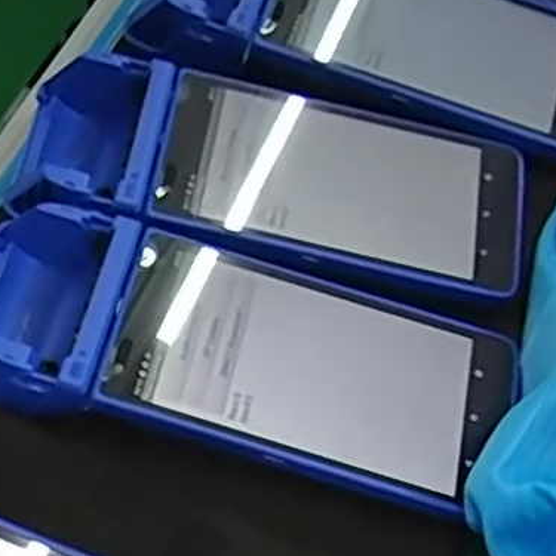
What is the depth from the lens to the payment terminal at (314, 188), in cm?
40.4
